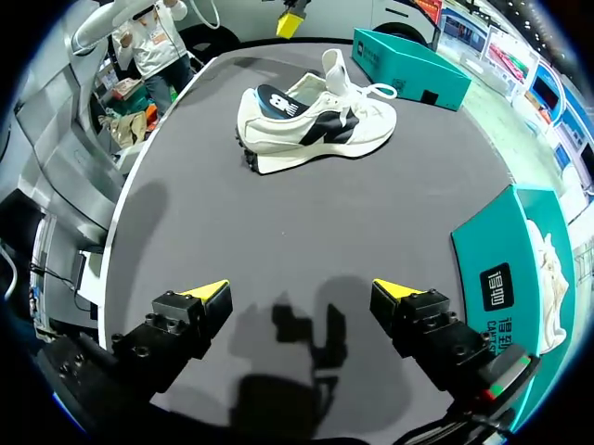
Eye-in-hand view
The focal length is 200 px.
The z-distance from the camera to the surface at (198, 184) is 30.3cm.
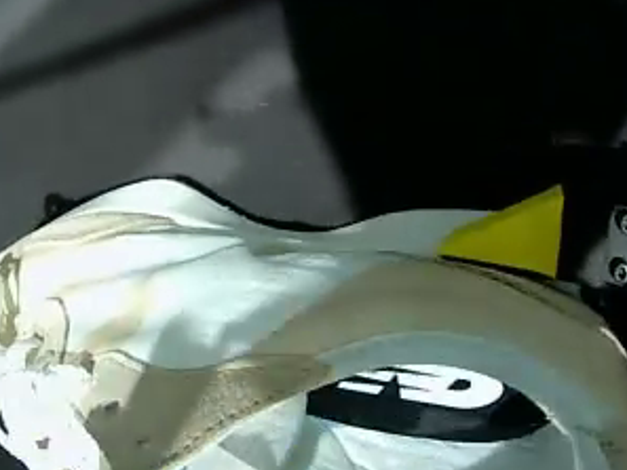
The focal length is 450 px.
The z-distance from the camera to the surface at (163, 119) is 17.1cm.
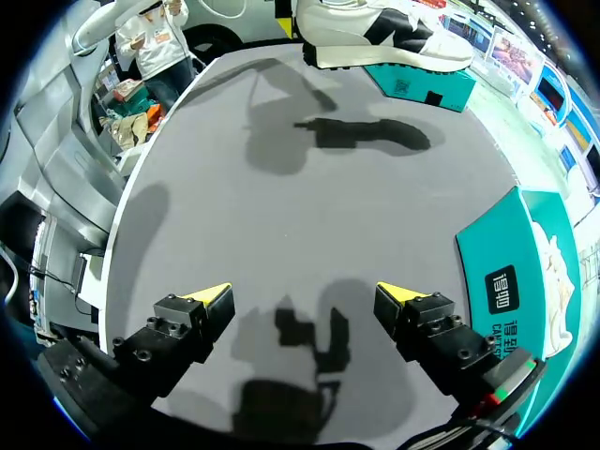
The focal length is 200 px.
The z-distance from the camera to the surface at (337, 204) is 27.8cm.
